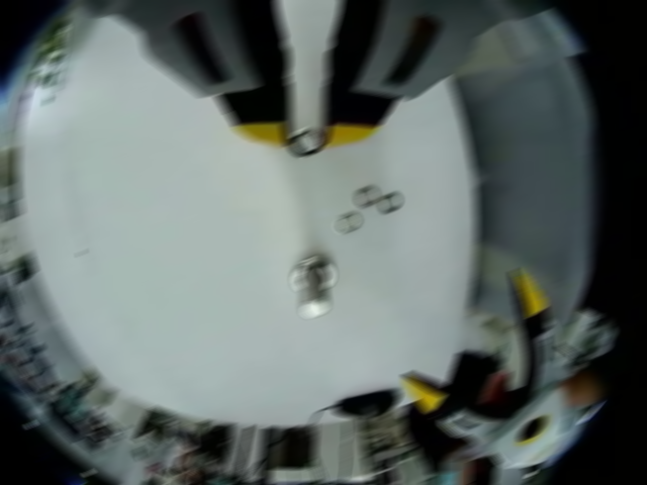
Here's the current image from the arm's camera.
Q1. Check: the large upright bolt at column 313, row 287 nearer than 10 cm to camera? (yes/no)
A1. No

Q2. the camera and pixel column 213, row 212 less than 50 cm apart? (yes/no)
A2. Yes

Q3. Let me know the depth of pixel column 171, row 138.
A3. Maybe 17 cm.

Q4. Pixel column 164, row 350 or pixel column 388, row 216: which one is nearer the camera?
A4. The closer one is pixel column 388, row 216.

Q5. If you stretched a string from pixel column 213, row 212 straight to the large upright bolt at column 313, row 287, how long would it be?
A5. About 12 cm, straight-line.

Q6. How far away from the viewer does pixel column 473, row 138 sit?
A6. 18 cm, roughly.

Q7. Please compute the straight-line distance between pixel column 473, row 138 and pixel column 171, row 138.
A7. Close to 33 cm.

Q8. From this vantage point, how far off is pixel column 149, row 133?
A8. Approximately 16 cm.

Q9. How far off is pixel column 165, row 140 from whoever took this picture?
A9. 17 cm from the camera.

